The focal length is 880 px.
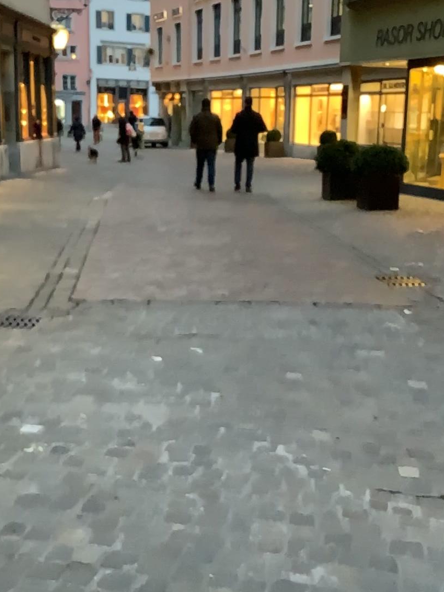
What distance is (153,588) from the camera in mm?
2439

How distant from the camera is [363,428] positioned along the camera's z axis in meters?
3.75

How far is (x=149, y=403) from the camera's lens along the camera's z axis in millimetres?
3951

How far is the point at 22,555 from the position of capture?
8.54 feet

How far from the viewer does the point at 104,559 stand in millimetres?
2588

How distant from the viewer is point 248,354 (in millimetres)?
4768

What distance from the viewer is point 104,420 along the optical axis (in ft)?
12.3

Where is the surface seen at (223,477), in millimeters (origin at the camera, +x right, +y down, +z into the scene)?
(6, 662, 3194)

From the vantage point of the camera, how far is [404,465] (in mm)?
3370

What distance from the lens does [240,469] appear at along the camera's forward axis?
327 centimetres
